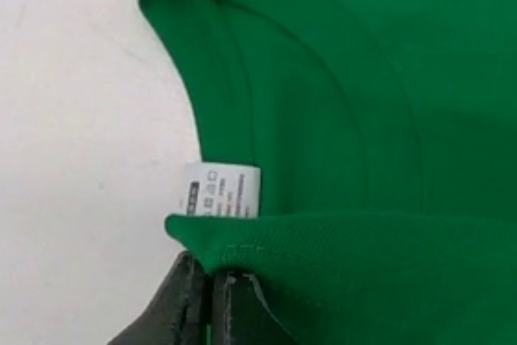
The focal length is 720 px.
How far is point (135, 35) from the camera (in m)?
0.29
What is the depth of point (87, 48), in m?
0.30
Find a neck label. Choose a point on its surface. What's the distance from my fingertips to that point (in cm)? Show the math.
Where the fingertips would meet: at (217, 263), depth ≈ 14.8 cm
Neck label: at (224, 190), depth ≈ 26.1 cm
Ahead = object depth - fingertip depth = 26.1 - 14.8 = 11.3 cm
Right of the fingertips ≈ -0.4 cm
Down from the fingertips ≈ -0.8 cm
Distance = √(ahead² + right² + down²) = √(11.3² + (-0.4)² + (-0.8)²) = 11.3 cm
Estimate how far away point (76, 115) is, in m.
0.30
